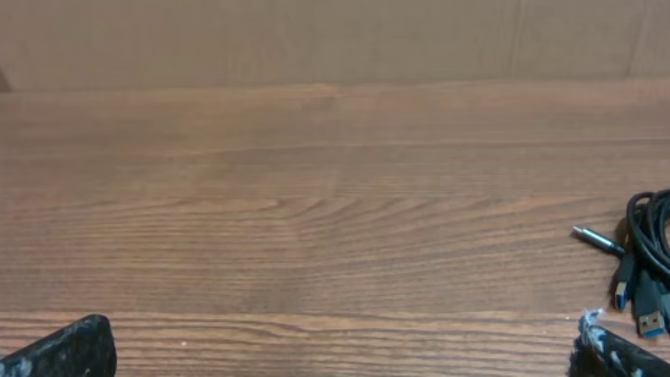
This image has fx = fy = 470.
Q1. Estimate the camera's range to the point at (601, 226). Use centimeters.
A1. 34.6cm.

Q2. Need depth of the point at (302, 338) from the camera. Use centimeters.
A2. 28.4cm.

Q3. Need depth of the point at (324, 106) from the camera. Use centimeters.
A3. 55.2cm.

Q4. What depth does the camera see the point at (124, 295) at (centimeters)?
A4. 32.3cm.

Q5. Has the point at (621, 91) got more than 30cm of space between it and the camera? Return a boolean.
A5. True

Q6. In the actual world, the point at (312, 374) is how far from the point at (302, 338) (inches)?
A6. 1.0in.

